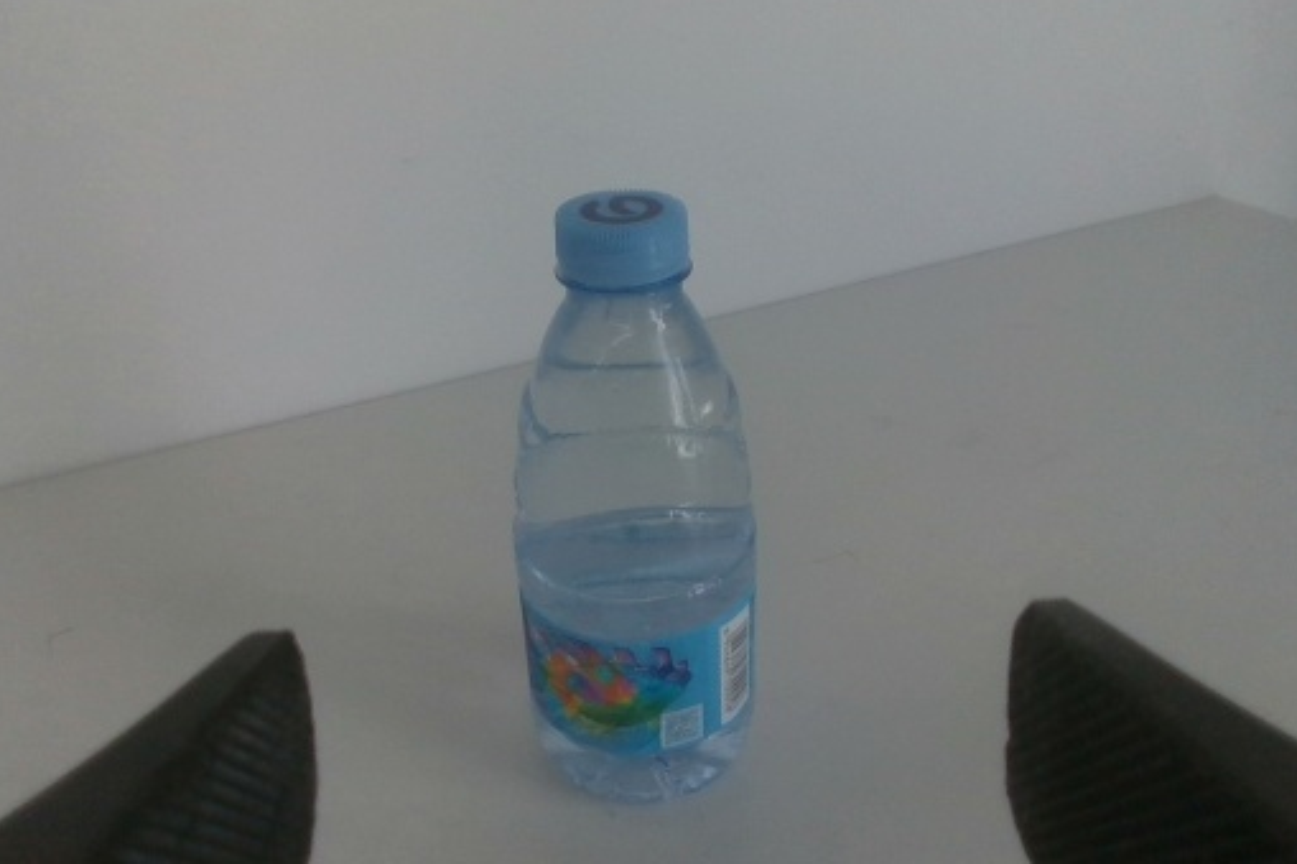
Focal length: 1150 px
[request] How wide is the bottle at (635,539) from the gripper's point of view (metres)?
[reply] Close to 0.063 m.
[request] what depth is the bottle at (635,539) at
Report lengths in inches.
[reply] The bottle at (635,539) sits about 11.6 in away.
